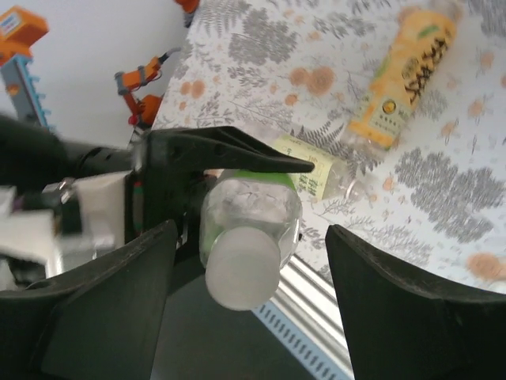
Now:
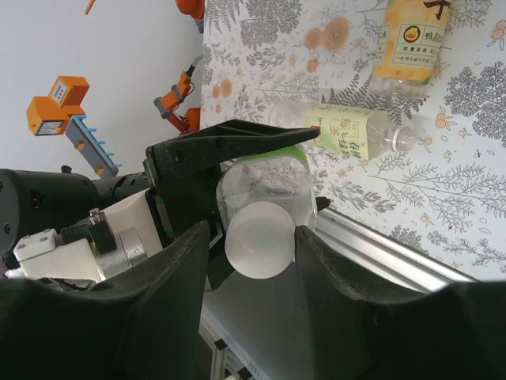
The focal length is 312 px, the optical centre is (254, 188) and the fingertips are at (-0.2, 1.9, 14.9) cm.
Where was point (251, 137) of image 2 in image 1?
[248, 152]
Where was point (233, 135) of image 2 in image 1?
[232, 145]
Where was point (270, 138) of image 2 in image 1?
[267, 160]
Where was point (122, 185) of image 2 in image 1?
[95, 157]
